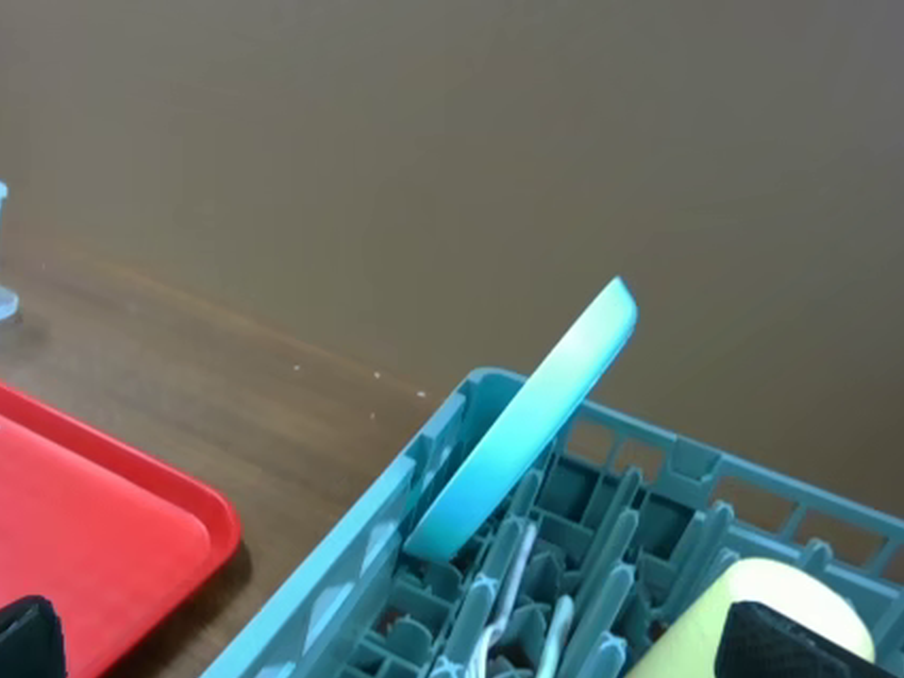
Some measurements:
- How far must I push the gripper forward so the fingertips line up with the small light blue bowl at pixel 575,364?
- 206 mm more.
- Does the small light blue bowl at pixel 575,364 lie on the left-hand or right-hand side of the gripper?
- I'm going with right.
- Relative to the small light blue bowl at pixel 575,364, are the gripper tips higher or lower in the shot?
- The gripper tips are lower in the shot.
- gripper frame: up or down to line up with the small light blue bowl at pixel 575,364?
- Go down.
